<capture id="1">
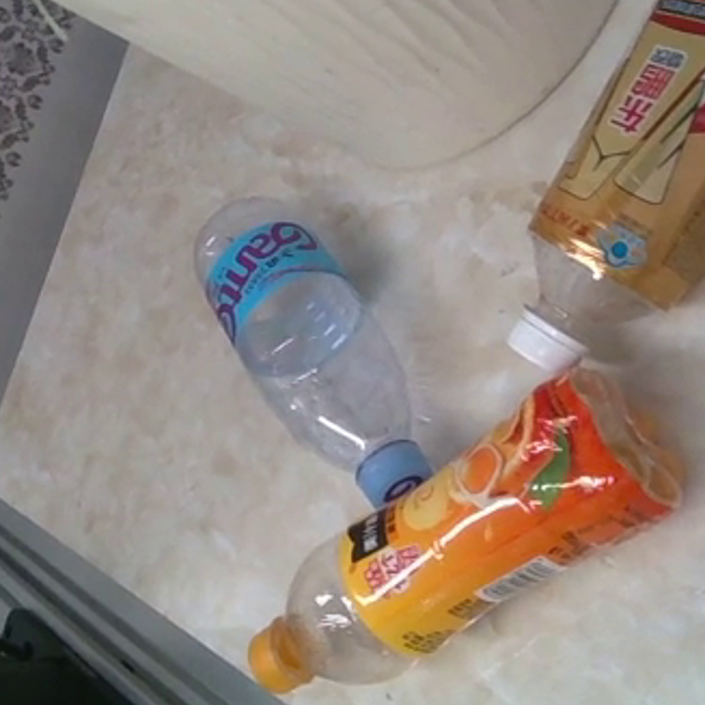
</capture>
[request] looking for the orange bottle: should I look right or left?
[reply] right
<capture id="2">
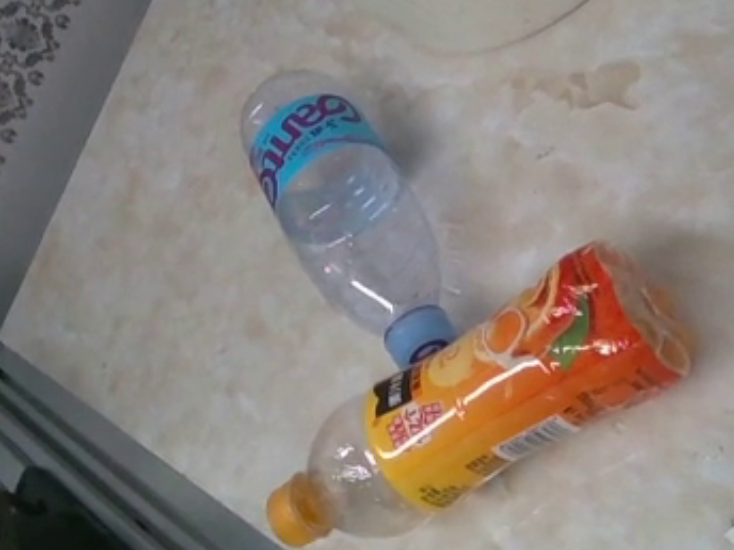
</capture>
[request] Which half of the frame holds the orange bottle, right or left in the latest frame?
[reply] right
